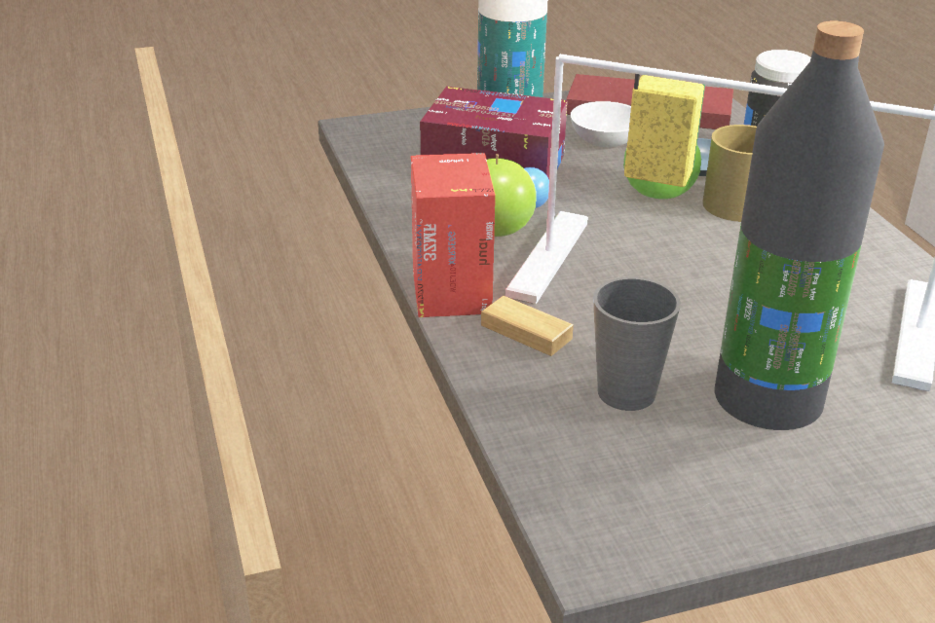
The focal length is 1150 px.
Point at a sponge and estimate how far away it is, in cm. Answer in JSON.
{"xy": [663, 130], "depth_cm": 100.3}
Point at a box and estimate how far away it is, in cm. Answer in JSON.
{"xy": [493, 127], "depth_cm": 121.3}
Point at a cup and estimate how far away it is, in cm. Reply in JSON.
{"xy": [632, 343], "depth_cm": 88.1}
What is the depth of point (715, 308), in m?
1.053
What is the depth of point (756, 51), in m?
3.360
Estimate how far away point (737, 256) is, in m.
0.871
